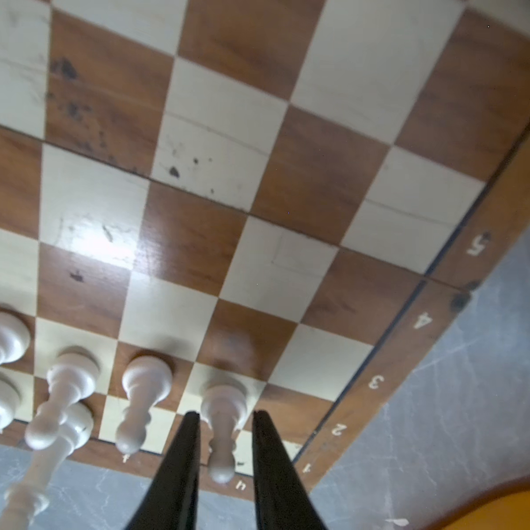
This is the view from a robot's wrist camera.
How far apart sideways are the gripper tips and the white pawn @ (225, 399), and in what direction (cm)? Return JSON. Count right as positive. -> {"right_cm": 0.1}
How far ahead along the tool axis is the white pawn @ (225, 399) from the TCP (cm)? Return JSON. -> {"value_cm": 0.7}
